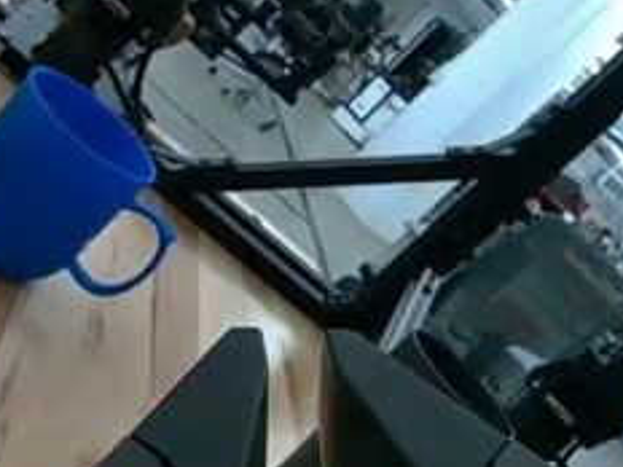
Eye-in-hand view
Input: the depth at the spot at [17, 366]? No need to be exact.
Output: Around 42 centimetres
Input: How much more distant from the viewpoint is the spot at [277, 438] than the spot at [224, 438]? No need to be exact.
Output: Around 52 centimetres
Input: For the spot at [425, 452] and the spot at [44, 328], whose distance to the camera is larger?
Output: The spot at [44, 328]
Input: What's the distance between the spot at [277, 438] and the spot at [224, 438]? No need to be exact.
Output: Around 54 centimetres
Input: How far off is the spot at [44, 328] from the spot at [302, 170]? No need to be exact.
Output: Around 38 centimetres
Input: For this image, determine the depth of the spot at [116, 326]. No need to be exact.
Output: Around 53 centimetres
Input: Estimate the camera's range to the spot at [302, 170]. No need to be exact.
Output: Around 81 centimetres
